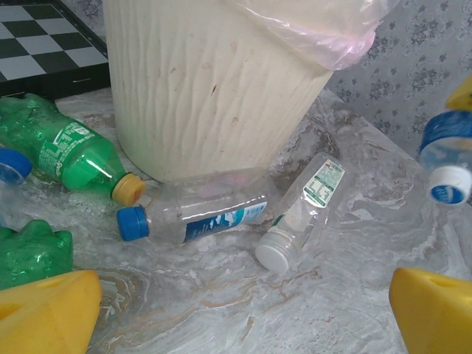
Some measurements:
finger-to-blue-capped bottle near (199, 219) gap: 7.0 in
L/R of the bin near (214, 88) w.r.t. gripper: left
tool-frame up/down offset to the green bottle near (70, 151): down: 0.8 in
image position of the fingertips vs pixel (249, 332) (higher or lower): higher
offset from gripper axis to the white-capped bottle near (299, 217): right: 2.3 in, down: 3.9 in
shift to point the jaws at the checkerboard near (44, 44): left: 10.2 in, up: 2.6 in
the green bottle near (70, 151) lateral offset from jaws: left: 6.3 in
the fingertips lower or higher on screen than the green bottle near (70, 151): lower
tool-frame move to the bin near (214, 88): left: 0.9 in, up: 1.4 in, forward: 6.5 in
